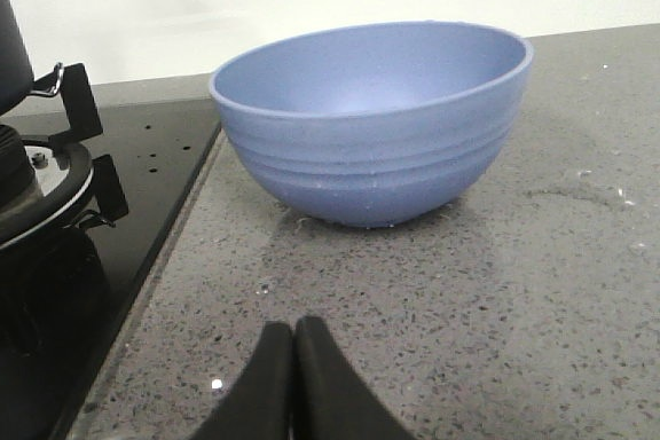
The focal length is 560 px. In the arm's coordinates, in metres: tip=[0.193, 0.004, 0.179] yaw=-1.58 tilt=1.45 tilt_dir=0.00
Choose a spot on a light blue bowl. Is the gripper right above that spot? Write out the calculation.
Light blue bowl: at (374, 117)
Where the gripper would land: below the image
Offset right in the image ≈ 0.031 m
Offset up in the image ≈ 0.105 m
Image right, in the arm's axes = (cos(yaw), sin(yaw)) = (cos(-1.58), sin(-1.58)) = (-0.009, -1.000)
Image up, in the arm's axes = (-sin(yaw), cos(yaw)) = (1.000, -0.009)
Move = offset right * image right + offset up * image up = 0.031 * (-0.009, -1.000) + 0.105 * (1.000, -0.009) = (0.105, -0.032) m
Goal = tip + move = (0.193, 0.004) + (0.105, -0.032) = (0.298, -0.028) m
Length of the move = sqrt(0.105^2 + (-0.032)^2) = 0.110 m
Lined up (within 0.02 m)? 0.110 >= 0.02, so no
